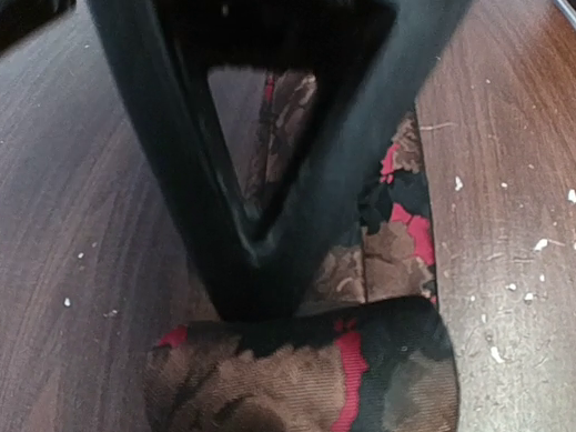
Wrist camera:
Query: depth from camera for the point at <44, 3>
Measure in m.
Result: 0.069 metres
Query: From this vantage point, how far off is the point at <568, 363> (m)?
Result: 0.093 metres
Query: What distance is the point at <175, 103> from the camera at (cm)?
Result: 5.0 centimetres
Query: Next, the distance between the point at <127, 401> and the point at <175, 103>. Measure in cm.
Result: 10.8 centimetres
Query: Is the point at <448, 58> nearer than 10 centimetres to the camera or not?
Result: No
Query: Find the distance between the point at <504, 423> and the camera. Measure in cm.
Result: 8.9 centimetres
